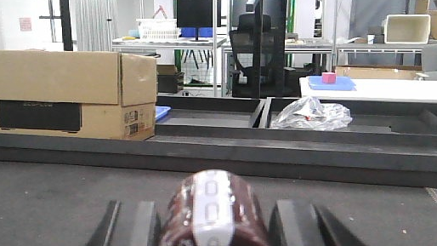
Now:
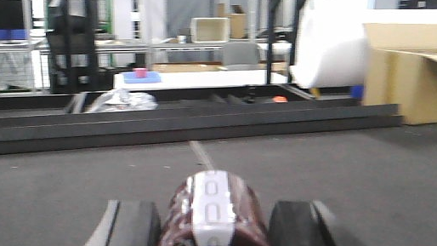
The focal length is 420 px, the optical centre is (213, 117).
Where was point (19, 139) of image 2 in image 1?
[214, 157]
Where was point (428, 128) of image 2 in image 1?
out of view
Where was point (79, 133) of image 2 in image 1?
[278, 158]
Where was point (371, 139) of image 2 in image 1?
out of view
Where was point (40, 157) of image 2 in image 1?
hidden
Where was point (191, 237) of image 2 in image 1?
moved
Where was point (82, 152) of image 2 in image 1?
[281, 182]
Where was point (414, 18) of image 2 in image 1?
out of view
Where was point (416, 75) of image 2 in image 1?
out of view
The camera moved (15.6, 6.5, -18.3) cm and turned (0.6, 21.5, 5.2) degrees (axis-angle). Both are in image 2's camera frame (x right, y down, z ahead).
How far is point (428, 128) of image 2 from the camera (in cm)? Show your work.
Match in image 1: out of view, so can't triangulate
Depth by eye ≈ 134.1 cm
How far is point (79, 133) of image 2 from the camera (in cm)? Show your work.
Match in image 1: (278, 158)
Lens distortion: small
Without the rotation = (278, 158) rotated by (-0.6, -21.5, -5.2) degrees = (122, 164)
Shift in x = 122 - 79 = 43 px
Pixels from centre = 122 - 213 = -91 px
Depth = (focal length × move right - pixels from centre × move ahead) / shift = (420 × 15.6 - (-91) × (-18.3)) / 43 = (6552 - 1665.3) / 43 = 4886.7 / 43 = 113.6 cm
